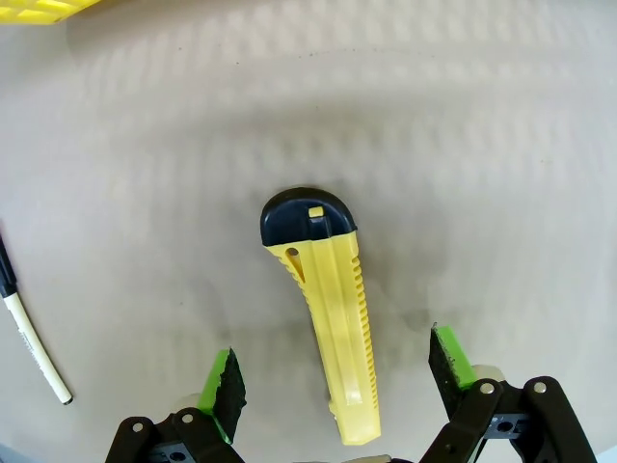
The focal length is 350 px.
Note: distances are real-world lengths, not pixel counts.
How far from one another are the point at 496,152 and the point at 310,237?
0.09 meters

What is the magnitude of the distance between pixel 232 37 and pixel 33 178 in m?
0.14

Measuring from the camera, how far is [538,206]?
14.4 centimetres

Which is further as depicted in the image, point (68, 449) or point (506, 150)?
point (68, 449)

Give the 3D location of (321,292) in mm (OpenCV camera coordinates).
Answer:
(4, 19, 144)

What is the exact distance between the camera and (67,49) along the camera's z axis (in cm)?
12.9

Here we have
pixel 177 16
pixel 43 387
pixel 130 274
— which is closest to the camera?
pixel 177 16

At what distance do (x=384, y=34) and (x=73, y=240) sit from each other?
0.19 metres

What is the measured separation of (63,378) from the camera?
0.20 meters

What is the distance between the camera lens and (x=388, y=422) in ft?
0.61

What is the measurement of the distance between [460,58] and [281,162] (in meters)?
0.09

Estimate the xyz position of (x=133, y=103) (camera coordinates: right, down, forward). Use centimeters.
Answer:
(-8.3, -6.6, 13.8)

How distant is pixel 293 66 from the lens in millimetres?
132

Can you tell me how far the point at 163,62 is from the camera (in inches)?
5.20

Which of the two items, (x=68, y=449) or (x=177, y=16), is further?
(x=68, y=449)

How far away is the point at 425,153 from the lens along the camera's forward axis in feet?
0.46

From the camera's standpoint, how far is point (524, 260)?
0.15m

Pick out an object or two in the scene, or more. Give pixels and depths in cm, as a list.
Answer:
- table (501, 145): 13.7 cm
